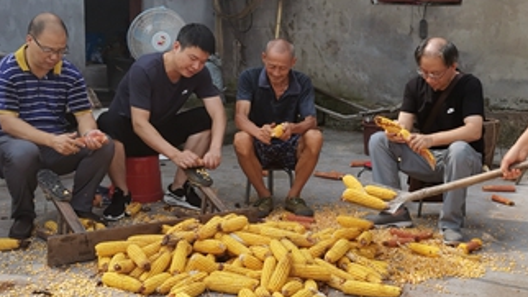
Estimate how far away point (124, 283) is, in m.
2.908
